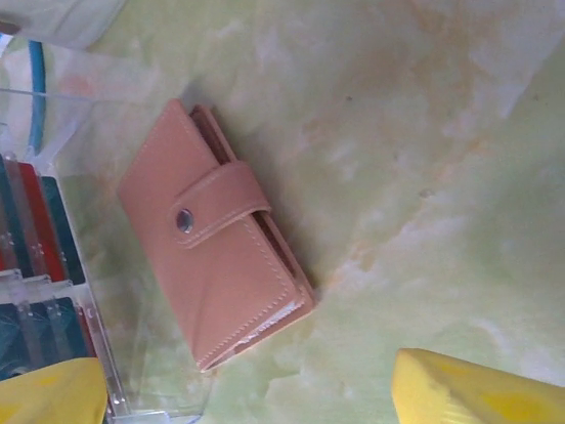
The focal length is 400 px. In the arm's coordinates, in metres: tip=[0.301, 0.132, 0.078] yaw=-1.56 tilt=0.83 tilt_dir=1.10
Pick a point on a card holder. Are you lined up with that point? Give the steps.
Card holder: pixel (231, 279)
Spot straight below the gripper: (376, 306)
Offset right in the image ≈ -0.052 m
Offset up in the image ≈ 0.006 m
Image right, in the arm's axes = (cos(yaw), sin(yaw)) = (cos(-1.56), sin(-1.56)) = (0.011, -1.000)
Image up, in the arm's axes = (-sin(yaw), cos(yaw)) = (1.000, 0.011)
Move = offset right · image right + offset up · image up = -0.052 · (0.011, -1.000) + 0.006 · (1.000, 0.011) = (0.005, 0.052) m
Goal = tip + move = (0.301, 0.132) + (0.005, 0.052) = (0.306, 0.184) m
Length of the move = √(0.005² + 0.052²) = 0.052 m
Lined up (within 0.02 m)? 0.052 ≥ 0.02, so no
